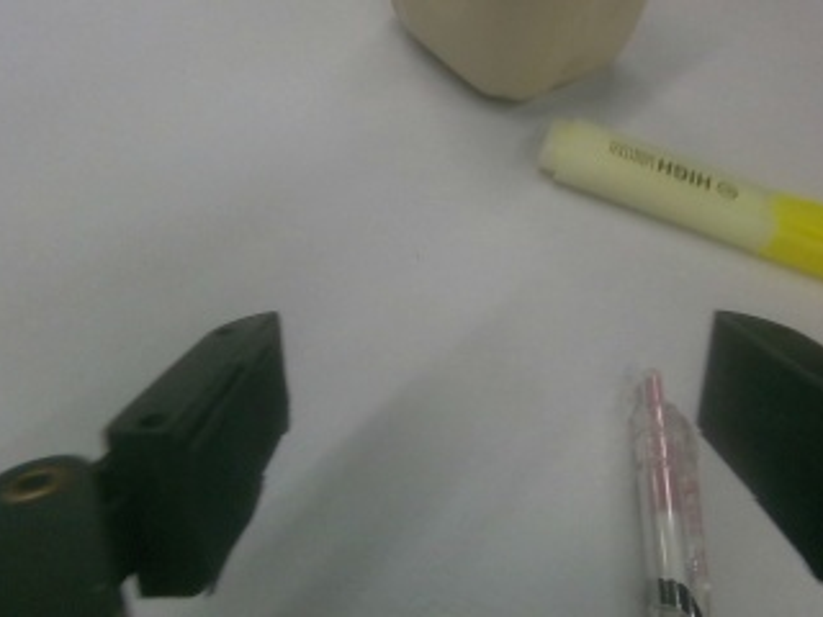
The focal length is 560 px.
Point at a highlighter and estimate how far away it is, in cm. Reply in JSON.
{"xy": [721, 209], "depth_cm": 18.5}
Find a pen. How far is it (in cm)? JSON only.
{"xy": [669, 497], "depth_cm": 14.5}
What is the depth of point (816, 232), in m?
0.183
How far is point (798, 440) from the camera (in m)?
0.076
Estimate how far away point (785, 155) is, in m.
0.225
